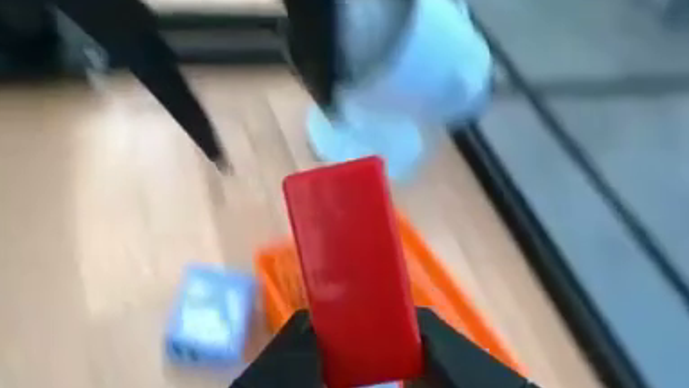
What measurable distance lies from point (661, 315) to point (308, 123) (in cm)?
153.6

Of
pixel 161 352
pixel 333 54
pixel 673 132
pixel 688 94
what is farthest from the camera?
pixel 688 94

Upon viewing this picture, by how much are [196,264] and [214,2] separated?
1.096 ft

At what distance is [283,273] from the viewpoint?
36.7cm

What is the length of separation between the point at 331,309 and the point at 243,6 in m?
0.558

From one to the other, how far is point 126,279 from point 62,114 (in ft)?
0.557

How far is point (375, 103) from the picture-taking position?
1.342 feet

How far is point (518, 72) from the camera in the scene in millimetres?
2376

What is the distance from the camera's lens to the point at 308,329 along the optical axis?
3.66 inches

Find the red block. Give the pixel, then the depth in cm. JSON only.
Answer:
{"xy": [349, 291], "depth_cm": 9.1}

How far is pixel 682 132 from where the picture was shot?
93.83 inches

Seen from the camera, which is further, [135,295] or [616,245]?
[616,245]

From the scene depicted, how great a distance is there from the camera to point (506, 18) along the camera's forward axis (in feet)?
8.712

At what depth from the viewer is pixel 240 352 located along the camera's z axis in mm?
351

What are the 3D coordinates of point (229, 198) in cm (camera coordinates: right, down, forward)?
(-8.9, 0.4, 44.8)

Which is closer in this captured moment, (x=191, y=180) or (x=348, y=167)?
(x=348, y=167)

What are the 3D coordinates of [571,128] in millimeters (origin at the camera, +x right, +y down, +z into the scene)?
(824, -236, 2202)

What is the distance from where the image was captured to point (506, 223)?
50.3 centimetres
